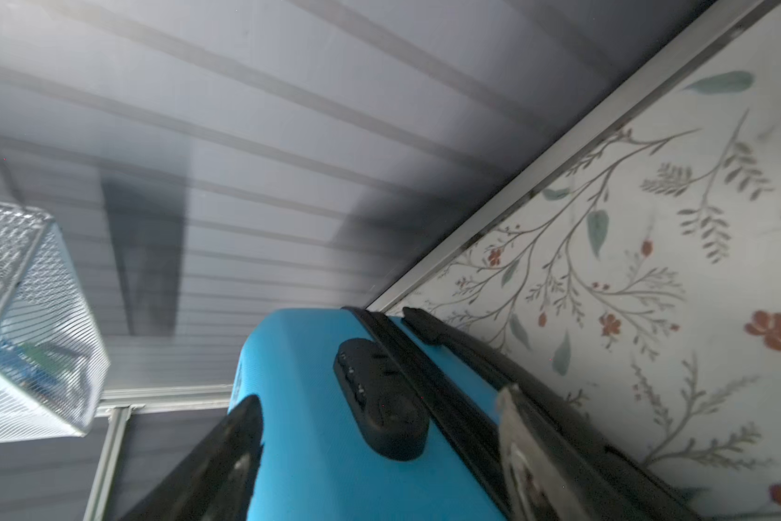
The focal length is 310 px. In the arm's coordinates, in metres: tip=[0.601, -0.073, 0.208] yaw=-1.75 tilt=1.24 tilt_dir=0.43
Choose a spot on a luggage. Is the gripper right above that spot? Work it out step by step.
Luggage: at (381, 412)
Spot straight below the gripper: (655, 397)
Gap right in the picture: about -0.055 m
Gap up in the picture: about -0.004 m
Picture right, in the arm's axes = (cos(yaw), sin(yaw)) = (cos(-1.75), sin(-1.75)) = (-0.178, -0.984)
Picture up, in the arm's axes = (-sin(yaw), cos(yaw)) = (0.984, -0.178)
Move = gap right * picture right + gap up * picture up = -0.055 * (-0.178, -0.984) + (-0.004) * (0.984, -0.178) = (0.006, 0.055) m
Target = tip + move = (0.601, -0.073) + (0.006, 0.055) = (0.607, -0.018) m
Length of the move = sqrt(0.006^2 + 0.055^2) = 0.055 m
Lined up (within 0.02 m)? 0.055 >= 0.02, so no
